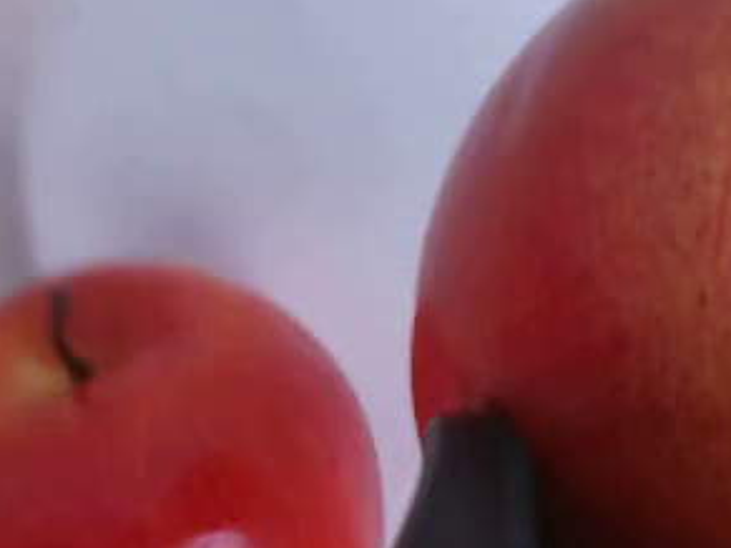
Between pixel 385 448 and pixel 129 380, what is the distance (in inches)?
2.84

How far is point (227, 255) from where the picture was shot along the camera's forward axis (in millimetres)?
270

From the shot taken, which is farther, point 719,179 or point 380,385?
point 380,385

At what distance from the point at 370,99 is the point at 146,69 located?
4.0 cm

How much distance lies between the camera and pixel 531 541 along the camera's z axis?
0.091 metres

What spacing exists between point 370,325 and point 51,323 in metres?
0.065

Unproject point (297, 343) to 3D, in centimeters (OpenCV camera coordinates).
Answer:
(-1.0, 1.0, 22.2)

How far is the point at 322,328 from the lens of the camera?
10.59 inches

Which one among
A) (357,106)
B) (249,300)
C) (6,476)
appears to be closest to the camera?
(6,476)

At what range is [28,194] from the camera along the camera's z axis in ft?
0.894

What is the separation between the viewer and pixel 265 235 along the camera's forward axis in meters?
0.268

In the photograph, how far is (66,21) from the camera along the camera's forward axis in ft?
0.864

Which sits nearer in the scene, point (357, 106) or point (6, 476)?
point (6, 476)

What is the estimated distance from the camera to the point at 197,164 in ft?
0.879

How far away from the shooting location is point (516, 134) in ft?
0.370

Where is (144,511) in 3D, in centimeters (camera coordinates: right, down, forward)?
(-2.8, 3.1, 19.8)

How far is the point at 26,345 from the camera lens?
0.720 ft

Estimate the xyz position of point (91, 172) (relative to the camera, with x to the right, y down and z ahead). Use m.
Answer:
(-0.049, -0.018, 0.271)

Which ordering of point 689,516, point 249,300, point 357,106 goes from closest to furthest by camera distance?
point 689,516
point 249,300
point 357,106

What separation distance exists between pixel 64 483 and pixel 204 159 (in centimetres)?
8.3

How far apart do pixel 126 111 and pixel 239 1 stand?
2.9 centimetres

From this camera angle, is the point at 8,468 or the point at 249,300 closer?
the point at 8,468
